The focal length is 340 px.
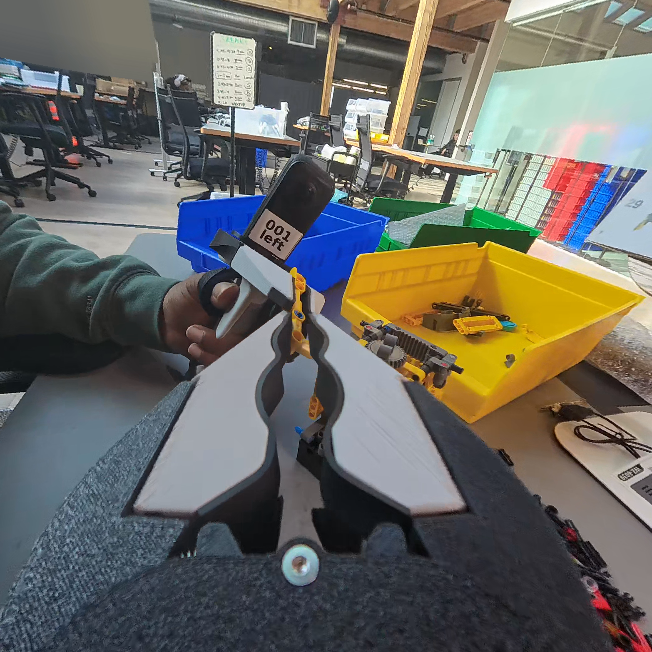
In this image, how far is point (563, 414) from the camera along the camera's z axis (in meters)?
0.36

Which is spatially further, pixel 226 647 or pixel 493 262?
pixel 493 262

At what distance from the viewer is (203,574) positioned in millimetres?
47

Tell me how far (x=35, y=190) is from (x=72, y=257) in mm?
4055

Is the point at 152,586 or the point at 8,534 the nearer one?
the point at 152,586

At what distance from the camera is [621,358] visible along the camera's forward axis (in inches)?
17.94

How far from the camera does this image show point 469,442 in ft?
0.26

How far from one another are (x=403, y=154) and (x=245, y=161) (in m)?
1.47

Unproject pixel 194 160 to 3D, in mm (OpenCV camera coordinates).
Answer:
(-1226, -1501, 3119)

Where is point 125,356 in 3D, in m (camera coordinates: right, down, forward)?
(-0.212, 0.034, 0.338)

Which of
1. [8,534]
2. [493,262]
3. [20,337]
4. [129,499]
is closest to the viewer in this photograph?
[129,499]

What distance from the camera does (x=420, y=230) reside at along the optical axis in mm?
620

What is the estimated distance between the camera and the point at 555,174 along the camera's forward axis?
4698 mm

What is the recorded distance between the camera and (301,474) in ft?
0.83

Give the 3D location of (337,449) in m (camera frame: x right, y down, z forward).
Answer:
(0.002, 0.028, 0.074)

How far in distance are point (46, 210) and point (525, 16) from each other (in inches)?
233.22

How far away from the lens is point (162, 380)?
1.037 feet

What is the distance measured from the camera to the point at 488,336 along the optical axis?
500 mm

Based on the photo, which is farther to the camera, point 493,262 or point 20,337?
point 493,262

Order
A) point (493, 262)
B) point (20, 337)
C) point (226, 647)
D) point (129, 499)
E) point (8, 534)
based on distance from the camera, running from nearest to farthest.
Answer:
point (226, 647) < point (129, 499) < point (8, 534) < point (20, 337) < point (493, 262)

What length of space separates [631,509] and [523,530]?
1.047 feet

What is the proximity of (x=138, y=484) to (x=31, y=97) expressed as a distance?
14.350ft

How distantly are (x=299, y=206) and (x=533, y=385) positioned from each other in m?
0.32
